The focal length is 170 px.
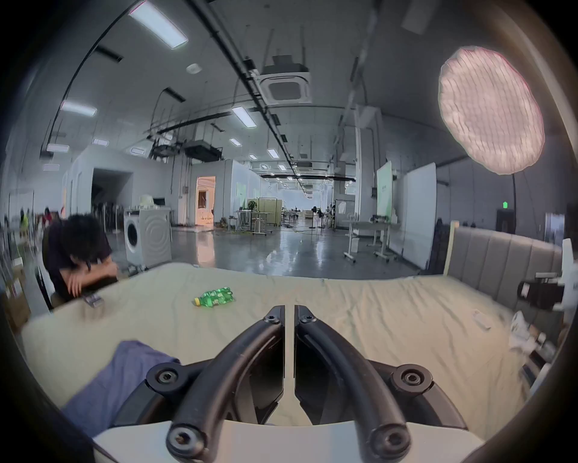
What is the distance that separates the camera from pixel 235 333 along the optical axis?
45.2cm

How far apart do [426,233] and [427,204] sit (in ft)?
1.633

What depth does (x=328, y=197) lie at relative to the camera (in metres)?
7.034

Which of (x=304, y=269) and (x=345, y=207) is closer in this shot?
(x=304, y=269)

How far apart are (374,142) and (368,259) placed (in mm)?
4539

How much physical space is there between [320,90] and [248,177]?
4.633 m

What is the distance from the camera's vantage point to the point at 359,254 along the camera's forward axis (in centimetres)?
353.0

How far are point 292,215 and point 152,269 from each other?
6271 mm

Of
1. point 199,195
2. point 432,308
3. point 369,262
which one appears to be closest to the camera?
point 432,308

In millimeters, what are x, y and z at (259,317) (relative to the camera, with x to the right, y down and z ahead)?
(-105, 302, 557)

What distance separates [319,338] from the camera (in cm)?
7.0

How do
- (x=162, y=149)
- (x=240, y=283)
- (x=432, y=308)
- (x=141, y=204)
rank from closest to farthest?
(x=432, y=308)
(x=240, y=283)
(x=141, y=204)
(x=162, y=149)

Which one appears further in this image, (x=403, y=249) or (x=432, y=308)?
(x=403, y=249)

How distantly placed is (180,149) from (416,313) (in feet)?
27.483

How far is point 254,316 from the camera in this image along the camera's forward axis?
22.13 inches

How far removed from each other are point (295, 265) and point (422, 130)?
24.776ft

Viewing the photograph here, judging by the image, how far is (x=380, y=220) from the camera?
3.188m

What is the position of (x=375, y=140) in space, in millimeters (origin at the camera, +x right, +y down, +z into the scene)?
(3114, -3325, 5141)

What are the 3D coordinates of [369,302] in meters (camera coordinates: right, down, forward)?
(0.355, 0.311, 0.668)

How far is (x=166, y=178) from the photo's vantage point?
237.38 inches

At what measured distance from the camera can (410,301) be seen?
63.4 cm

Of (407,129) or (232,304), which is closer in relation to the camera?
(232,304)

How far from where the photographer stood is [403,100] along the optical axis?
3.692 meters
